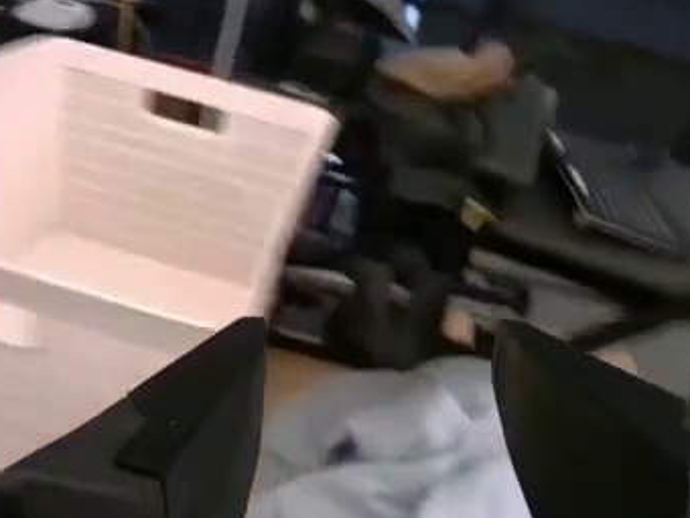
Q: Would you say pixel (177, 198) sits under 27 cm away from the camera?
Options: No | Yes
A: No
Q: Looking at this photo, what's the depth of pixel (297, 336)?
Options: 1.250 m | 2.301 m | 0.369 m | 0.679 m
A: 0.679 m
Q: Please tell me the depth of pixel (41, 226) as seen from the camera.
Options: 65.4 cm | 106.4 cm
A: 65.4 cm
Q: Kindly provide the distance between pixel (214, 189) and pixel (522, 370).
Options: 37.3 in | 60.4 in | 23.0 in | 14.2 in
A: 23.0 in
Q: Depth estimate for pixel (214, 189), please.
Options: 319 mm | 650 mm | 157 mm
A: 650 mm
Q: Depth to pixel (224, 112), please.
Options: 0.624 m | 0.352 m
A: 0.624 m
